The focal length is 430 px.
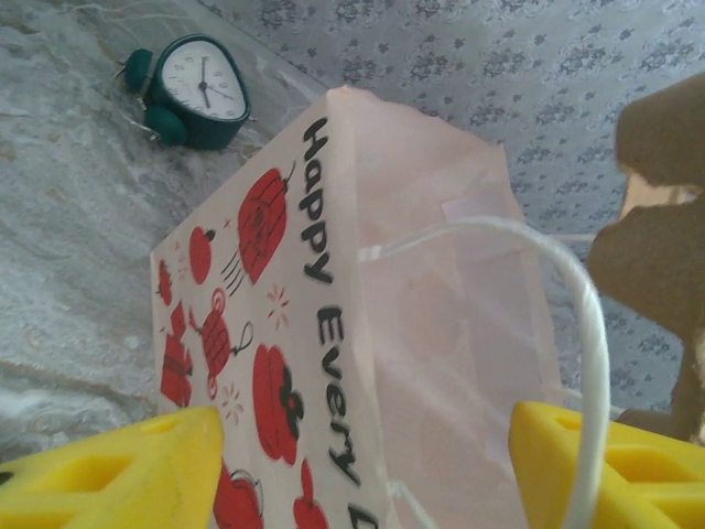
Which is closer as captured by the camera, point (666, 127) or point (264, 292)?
point (666, 127)

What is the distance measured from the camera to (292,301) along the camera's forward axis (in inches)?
7.26

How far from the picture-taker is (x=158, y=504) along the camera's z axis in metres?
0.066

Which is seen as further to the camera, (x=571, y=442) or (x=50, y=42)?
(x=50, y=42)

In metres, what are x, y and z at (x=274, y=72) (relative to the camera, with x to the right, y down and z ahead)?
(-0.096, -0.223, 0.497)

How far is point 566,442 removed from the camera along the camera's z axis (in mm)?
71

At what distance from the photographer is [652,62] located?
0.489 m

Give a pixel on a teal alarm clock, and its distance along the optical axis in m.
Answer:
[193,90], 0.373 m

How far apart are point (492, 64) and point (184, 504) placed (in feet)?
1.815

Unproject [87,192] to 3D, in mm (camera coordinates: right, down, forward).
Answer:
(-216, -58, 342)

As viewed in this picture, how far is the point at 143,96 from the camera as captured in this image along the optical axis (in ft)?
1.188

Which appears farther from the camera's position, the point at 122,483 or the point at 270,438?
the point at 270,438

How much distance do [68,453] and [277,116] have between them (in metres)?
0.461

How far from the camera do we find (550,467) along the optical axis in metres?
0.074

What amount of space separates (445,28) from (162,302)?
1.340ft

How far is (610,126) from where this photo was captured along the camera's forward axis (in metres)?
0.583

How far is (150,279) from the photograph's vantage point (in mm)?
356

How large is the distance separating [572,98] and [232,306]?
1.703ft
